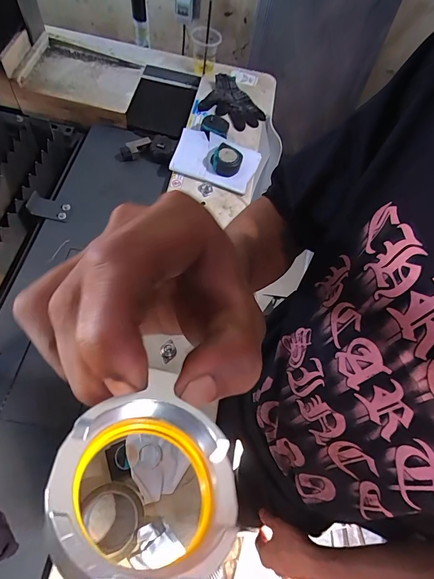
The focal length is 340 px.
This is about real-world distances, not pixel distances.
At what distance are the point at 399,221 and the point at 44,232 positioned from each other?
0.74 metres

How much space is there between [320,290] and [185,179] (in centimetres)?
59.1

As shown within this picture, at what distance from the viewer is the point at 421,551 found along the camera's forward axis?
0.36m

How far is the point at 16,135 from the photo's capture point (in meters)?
0.90

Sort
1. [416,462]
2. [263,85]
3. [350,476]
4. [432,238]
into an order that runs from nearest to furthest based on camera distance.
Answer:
1. [432,238]
2. [416,462]
3. [350,476]
4. [263,85]

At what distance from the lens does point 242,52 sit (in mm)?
1969

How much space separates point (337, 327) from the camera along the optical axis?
0.34m

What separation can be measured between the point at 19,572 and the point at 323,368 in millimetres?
564

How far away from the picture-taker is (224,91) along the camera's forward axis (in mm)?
1044

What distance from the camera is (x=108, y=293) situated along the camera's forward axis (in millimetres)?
96

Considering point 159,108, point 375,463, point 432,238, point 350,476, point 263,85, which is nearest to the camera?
point 432,238

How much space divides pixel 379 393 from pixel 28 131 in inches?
41.20

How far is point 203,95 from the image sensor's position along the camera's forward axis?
1.02m

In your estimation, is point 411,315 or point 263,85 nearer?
point 411,315

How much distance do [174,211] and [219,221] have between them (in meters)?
0.72

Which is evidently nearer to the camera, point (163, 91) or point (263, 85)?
point (163, 91)

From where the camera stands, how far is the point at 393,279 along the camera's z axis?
266 mm

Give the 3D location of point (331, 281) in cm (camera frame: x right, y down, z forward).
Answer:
(12.4, -0.8, 36.3)

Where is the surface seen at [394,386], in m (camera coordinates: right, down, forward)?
(0.145, 0.080, 0.275)

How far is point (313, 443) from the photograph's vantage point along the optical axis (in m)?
0.36

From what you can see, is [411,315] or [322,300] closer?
[411,315]

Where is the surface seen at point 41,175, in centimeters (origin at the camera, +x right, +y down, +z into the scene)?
(-44.8, -29.2, 85.8)

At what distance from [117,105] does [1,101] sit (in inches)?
13.29
